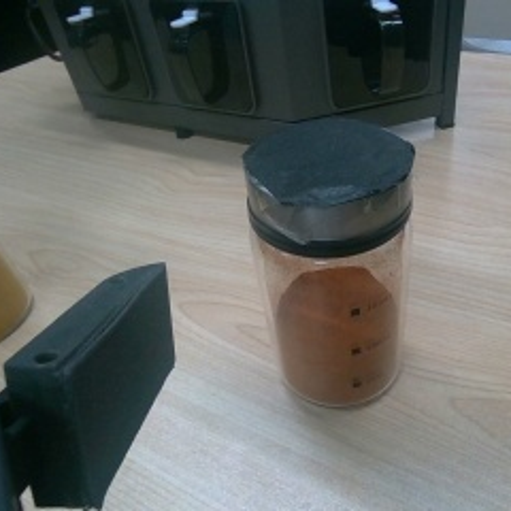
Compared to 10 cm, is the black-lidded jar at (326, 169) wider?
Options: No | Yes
No
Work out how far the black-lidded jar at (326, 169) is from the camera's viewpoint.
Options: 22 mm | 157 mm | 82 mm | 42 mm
157 mm
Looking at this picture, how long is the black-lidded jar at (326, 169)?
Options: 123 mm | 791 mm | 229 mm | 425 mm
123 mm
